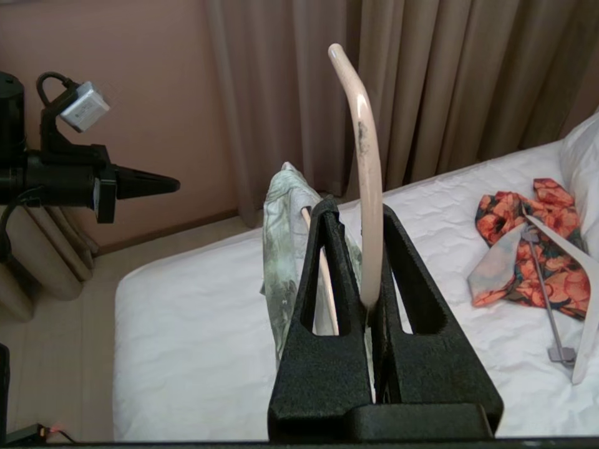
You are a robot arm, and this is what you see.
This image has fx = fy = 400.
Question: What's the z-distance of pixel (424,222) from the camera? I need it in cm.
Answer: 111 centimeters

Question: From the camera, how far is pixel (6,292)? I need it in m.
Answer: 1.66 meters

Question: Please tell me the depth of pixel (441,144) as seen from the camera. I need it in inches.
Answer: 74 inches

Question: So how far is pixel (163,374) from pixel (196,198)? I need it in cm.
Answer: 119 centimeters

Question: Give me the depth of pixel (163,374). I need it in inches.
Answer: 33 inches

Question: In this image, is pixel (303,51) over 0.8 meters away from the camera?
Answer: yes

